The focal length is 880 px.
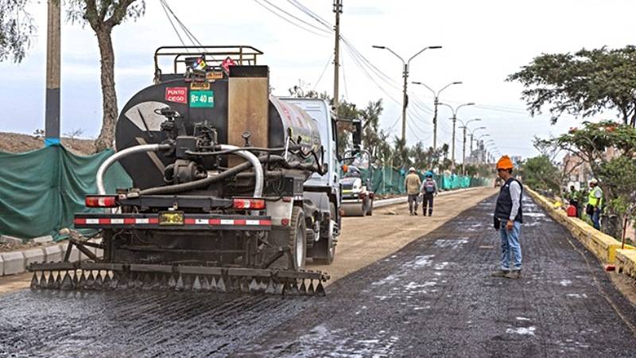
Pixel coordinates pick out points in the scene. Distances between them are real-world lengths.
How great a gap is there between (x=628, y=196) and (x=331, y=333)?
1820cm

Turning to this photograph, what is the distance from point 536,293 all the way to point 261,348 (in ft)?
17.8

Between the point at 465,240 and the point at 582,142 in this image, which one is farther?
the point at 582,142

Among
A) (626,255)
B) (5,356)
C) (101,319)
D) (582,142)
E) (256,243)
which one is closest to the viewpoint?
(5,356)

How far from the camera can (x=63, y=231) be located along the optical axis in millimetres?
15453

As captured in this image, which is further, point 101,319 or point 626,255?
point 626,255

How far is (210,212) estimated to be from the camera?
11289 millimetres

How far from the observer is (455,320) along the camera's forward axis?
9531mm

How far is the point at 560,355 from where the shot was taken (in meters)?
7.84

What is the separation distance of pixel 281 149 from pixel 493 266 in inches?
212

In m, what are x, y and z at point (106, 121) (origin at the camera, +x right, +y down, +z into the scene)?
(-4.99, -1.36, 20.59)

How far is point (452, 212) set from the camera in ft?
127

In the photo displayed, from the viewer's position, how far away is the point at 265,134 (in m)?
12.0

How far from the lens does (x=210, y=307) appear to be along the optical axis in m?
9.91

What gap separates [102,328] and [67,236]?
24.5ft

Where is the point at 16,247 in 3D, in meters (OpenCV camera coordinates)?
(-4.79, 1.09, 13.90)

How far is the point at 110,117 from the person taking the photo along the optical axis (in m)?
20.6

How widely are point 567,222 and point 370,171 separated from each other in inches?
598

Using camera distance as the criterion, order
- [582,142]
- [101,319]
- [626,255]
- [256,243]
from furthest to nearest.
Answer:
1. [582,142]
2. [626,255]
3. [256,243]
4. [101,319]

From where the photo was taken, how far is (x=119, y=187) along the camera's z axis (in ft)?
56.1

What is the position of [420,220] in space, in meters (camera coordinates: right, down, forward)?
(3.56, 1.45, 30.45)

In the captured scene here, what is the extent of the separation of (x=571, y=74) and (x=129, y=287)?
1321 inches

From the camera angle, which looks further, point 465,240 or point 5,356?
point 465,240
